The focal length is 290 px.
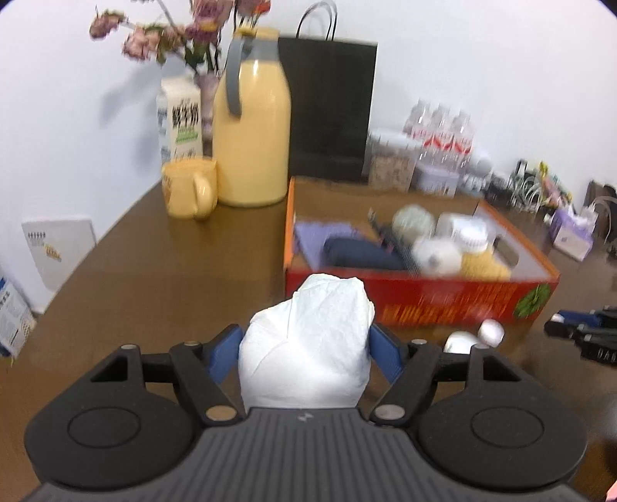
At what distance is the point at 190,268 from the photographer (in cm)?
32.9

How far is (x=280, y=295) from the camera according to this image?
303 mm

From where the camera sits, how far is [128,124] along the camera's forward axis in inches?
23.80

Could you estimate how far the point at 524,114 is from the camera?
24.13 inches

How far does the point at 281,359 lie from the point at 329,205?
0.340 m

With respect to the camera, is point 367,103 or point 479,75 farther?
point 479,75

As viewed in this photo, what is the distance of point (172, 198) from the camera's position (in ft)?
1.384

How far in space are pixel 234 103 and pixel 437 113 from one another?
1.743ft

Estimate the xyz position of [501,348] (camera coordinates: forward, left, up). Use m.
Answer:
(0.248, -0.211, -0.097)

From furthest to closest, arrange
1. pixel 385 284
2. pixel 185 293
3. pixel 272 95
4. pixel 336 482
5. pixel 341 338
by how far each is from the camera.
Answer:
pixel 272 95 > pixel 185 293 > pixel 385 284 > pixel 341 338 > pixel 336 482

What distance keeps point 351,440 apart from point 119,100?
853mm

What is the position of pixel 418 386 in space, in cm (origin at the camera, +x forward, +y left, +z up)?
(7.0, -3.1, -3.6)

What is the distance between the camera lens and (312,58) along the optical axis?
0.480 m

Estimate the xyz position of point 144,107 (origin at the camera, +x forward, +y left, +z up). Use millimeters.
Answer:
(586, 421, 389)

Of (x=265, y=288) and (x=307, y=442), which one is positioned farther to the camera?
(x=265, y=288)

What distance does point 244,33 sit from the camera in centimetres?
34.1

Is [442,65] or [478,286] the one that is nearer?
[478,286]

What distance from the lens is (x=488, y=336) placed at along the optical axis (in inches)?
9.92

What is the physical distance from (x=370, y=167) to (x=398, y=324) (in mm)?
438

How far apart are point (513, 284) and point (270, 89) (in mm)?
434

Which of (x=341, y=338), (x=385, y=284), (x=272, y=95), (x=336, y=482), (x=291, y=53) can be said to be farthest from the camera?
(x=291, y=53)

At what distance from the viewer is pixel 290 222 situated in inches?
11.36

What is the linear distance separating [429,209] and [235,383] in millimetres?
385
